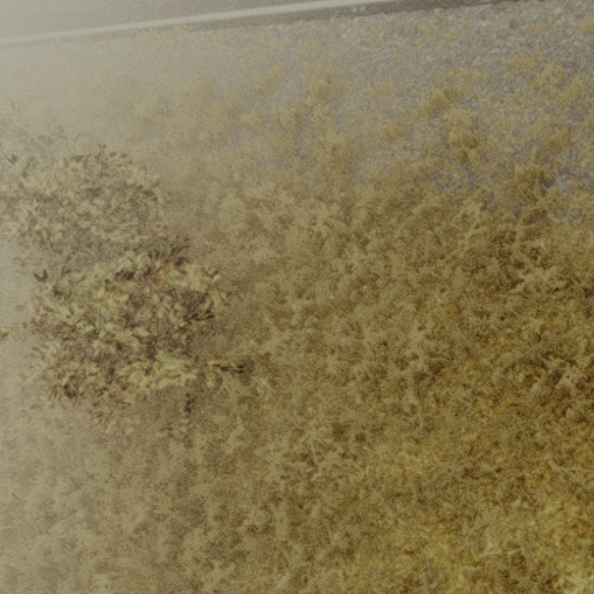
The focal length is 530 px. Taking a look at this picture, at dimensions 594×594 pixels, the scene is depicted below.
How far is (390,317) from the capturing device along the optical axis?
7446 millimetres

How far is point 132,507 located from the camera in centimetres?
798

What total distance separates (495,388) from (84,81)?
1391 centimetres

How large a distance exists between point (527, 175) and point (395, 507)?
181 inches

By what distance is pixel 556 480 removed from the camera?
5444mm

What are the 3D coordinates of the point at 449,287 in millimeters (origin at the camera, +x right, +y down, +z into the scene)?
(2046, -91, 6953)

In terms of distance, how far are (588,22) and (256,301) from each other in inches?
241

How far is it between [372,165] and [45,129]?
31.7 feet

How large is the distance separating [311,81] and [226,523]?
7.39m

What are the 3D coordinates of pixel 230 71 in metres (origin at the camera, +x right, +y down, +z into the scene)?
(-1.37, -4.71, 11.93)

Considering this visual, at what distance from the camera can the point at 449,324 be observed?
682 cm

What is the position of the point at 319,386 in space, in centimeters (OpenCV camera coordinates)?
(34, 133, 754)

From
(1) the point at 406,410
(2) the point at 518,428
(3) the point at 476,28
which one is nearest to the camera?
(2) the point at 518,428

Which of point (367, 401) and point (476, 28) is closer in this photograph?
point (367, 401)

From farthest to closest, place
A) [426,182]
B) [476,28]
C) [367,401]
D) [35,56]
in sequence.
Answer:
[35,56] → [476,28] → [426,182] → [367,401]

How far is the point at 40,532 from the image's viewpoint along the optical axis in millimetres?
9067

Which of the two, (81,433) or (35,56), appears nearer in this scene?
(81,433)

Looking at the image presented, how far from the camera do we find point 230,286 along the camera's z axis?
8.83m

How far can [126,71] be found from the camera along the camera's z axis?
14.4 metres

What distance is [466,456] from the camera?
5913 millimetres

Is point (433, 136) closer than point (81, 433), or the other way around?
point (433, 136)

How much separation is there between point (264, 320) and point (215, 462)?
2.36m

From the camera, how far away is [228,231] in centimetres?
971
